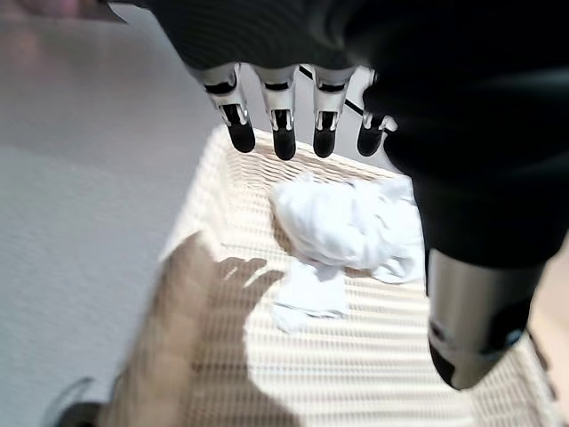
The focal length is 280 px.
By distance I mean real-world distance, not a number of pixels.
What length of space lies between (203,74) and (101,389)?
189 mm

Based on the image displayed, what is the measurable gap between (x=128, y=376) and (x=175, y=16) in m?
0.120

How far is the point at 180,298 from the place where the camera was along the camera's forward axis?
13.8 centimetres

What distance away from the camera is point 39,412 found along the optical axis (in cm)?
15.5

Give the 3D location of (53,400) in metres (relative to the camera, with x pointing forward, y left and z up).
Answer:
(0.160, 0.137, -0.099)

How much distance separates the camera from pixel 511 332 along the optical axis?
0.061m

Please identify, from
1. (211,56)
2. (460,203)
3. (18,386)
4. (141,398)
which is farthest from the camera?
(18,386)

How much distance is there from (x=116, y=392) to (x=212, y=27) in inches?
4.91

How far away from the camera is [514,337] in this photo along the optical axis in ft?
0.203

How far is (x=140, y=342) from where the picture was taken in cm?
11.5

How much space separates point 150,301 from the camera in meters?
0.127

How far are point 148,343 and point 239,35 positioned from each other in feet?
0.379

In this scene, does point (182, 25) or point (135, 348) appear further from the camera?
point (135, 348)

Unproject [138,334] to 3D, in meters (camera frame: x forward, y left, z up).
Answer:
(0.118, 0.064, -0.044)

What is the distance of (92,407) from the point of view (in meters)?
0.122

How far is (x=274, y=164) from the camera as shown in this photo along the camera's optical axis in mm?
288

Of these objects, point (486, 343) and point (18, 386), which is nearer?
point (486, 343)
